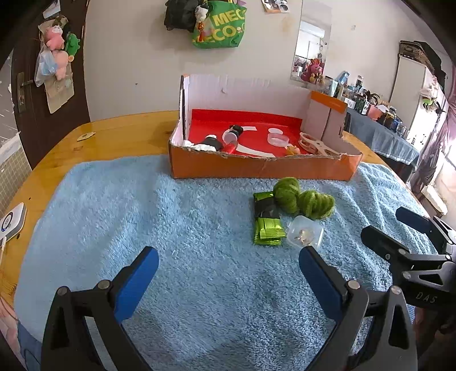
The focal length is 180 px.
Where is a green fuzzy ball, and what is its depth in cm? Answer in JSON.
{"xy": [287, 189], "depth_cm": 17.2}
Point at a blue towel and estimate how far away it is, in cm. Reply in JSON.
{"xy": [225, 302], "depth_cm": 11.1}
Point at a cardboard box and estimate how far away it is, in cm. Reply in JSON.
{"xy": [320, 112], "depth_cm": 30.2}
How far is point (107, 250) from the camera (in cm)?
12.4
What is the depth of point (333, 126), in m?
0.274
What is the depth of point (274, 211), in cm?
16.4
